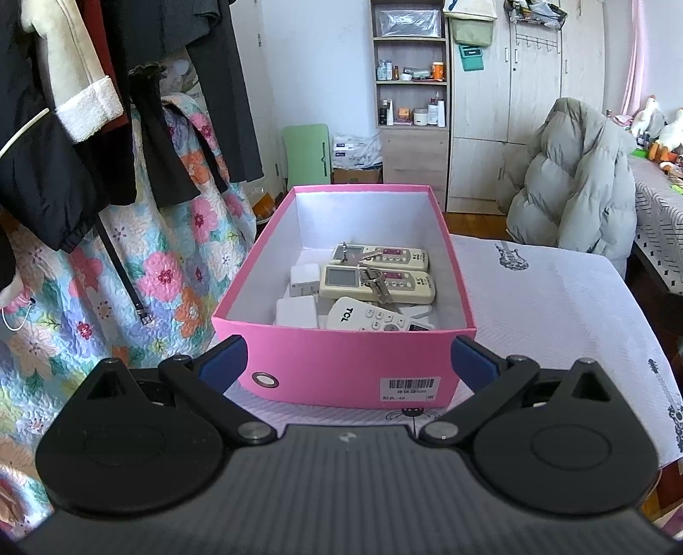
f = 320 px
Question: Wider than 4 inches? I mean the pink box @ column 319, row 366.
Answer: yes

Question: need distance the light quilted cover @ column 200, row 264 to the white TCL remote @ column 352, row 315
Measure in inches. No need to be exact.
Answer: 36 inches

